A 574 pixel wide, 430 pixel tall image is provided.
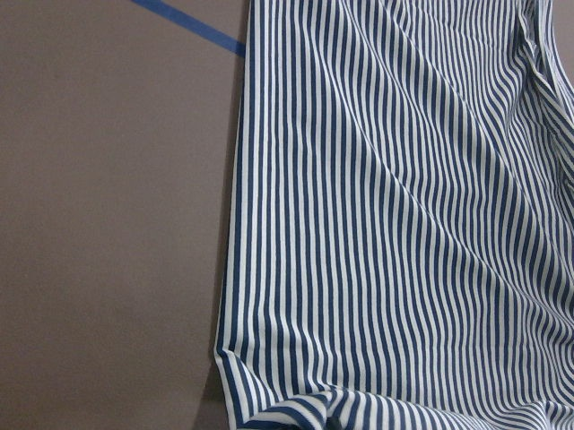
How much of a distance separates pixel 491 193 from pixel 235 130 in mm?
192

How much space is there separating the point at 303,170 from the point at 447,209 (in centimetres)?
11.2

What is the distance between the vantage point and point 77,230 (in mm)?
187

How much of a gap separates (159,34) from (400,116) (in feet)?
0.54

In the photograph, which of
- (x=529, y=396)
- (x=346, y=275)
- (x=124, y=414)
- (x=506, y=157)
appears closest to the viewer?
(x=124, y=414)

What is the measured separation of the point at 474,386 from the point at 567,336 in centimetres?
9.4

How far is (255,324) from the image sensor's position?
205 millimetres

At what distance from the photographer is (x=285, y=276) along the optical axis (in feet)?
0.72

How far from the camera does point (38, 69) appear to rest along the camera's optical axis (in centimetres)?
19.9

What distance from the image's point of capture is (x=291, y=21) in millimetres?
273

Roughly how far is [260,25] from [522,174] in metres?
0.23

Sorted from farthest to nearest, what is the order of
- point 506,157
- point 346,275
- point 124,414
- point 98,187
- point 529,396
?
1. point 506,157
2. point 529,396
3. point 346,275
4. point 98,187
5. point 124,414

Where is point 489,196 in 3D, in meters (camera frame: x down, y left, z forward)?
(-0.015, -0.146, 0.302)

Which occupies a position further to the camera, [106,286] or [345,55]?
[345,55]

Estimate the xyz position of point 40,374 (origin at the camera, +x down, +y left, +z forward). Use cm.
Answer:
(6.3, 9.9, 16.7)

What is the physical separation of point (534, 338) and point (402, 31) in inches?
9.28

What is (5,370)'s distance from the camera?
16.2cm

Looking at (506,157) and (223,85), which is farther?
(506,157)

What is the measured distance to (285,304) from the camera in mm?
215

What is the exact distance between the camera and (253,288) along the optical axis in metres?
0.21

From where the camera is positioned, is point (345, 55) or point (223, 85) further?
point (345, 55)

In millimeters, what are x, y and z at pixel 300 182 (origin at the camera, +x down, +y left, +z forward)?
(-20, -8, 242)

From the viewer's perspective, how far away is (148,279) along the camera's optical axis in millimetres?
194
